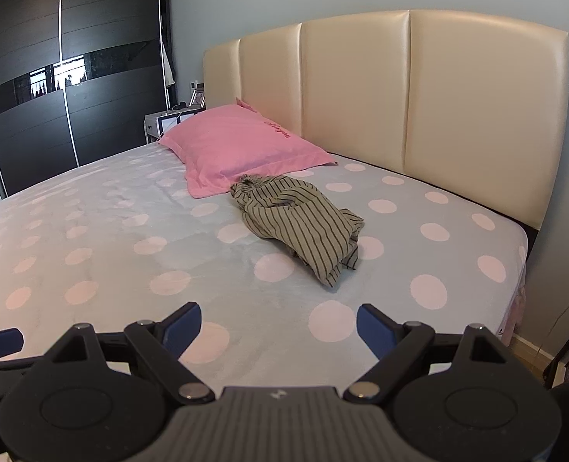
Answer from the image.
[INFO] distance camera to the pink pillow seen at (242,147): 86.0 cm
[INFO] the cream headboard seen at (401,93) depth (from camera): 72.1 cm
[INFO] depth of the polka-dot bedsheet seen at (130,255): 52.1 cm
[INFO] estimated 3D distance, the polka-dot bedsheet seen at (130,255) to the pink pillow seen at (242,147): 48.8 cm
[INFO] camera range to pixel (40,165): 166.7 cm
